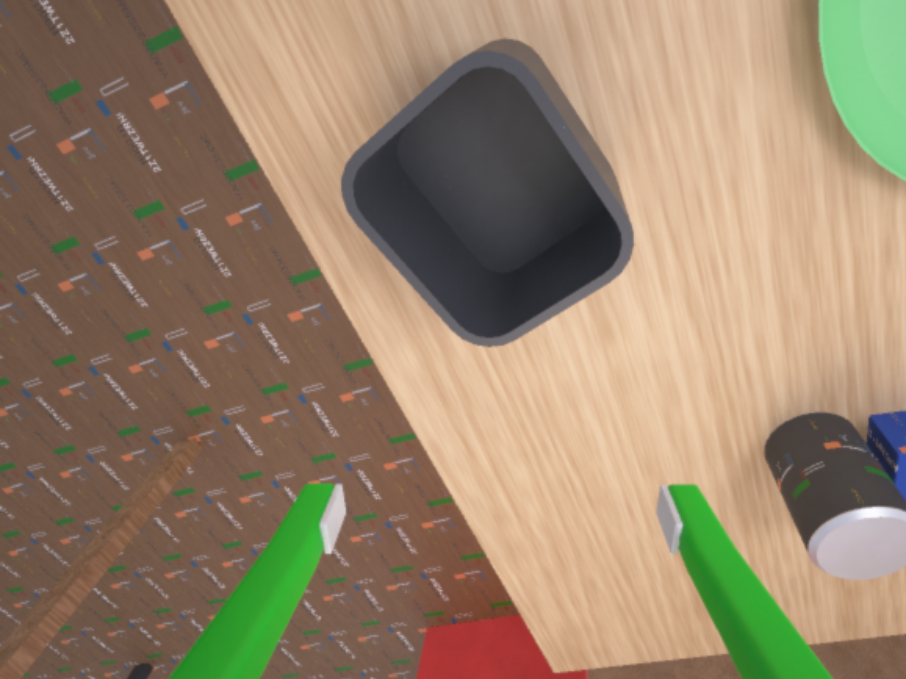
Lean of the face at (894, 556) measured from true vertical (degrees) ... 90°
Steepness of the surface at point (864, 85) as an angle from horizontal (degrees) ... 30°
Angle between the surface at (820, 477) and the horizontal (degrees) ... 90°
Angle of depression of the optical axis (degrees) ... 57°
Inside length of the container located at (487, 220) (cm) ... 12.2cm
